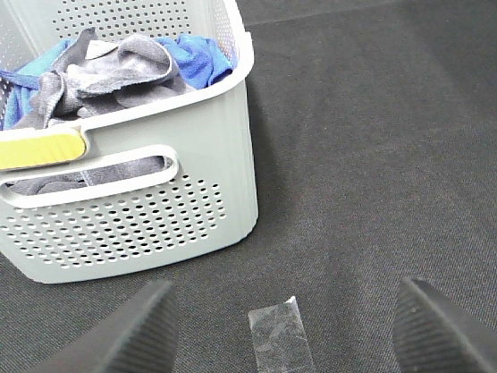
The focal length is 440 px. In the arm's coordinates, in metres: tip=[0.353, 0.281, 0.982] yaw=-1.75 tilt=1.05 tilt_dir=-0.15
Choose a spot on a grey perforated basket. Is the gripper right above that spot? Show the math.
Grey perforated basket: pixel (209, 170)
Spot straight below the gripper: below the image
Error right in the image ≈ -0.062 m
Error up in the image ≈ 0.181 m
Image right, in the arm's axes = (cos(yaw), sin(yaw)) = (cos(-1.75), sin(-1.75)) = (-0.178, -0.984)
Image up, in the arm's axes = (-sin(yaw), cos(yaw)) = (0.984, -0.178)
Move = error right * image right + error up * image up = -0.062 * (-0.178, -0.984) + 0.181 * (0.984, -0.178) = (0.189, 0.029) m
Target = tip + move = (0.353, 0.281) + (0.189, 0.029) = (0.542, 0.310) m
Distance to move = sqrt(0.189^2 + 0.029^2) = 0.191 m
Lined up (within 0.02 m)? 0.191 >= 0.02, so no
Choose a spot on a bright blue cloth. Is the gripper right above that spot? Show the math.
Bright blue cloth: pixel (204, 55)
Spot straight below the gripper: below the image
Error right in the image ≈ -0.098 m
Error up in the image ≈ 0.393 m
Image right, in the arm's axes = (cos(yaw), sin(yaw)) = (cos(-1.75), sin(-1.75)) = (-0.178, -0.984)
Image up, in the arm's axes = (-sin(yaw), cos(yaw)) = (0.984, -0.178)
Move = error right * image right + error up * image up = -0.098 * (-0.178, -0.984) + 0.393 * (0.984, -0.178) = (0.404, 0.026) m
Target = tip + move = (0.353, 0.281) + (0.404, 0.026) = (0.757, 0.307) m
Distance to move = sqrt(0.404^2 + 0.026^2) = 0.405 m
Lined up (within 0.02 m)? 0.405 >= 0.02, so no
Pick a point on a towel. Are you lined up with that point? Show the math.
Towel: pixel (112, 66)
Spot straight below the gripper: below the image
Error right in the image ≈ -0.188 m
Error up in the image ≈ 0.351 m
Image right, in the arm's axes = (cos(yaw), sin(yaw)) = (cos(-1.75), sin(-1.75)) = (-0.178, -0.984)
Image up, in the arm's axes = (-sin(yaw), cos(yaw)) = (0.984, -0.178)
Move = error right * image right + error up * image up = -0.188 * (-0.178, -0.984) + 0.351 * (0.984, -0.178) = (0.379, 0.123) m
Target = tip + move = (0.353, 0.281) + (0.379, 0.123) = (0.732, 0.404) m
Distance to move = sqrt(0.379^2 + 0.123^2) = 0.398 m
Lined up (within 0.02 m)? 0.398 >= 0.02, so no
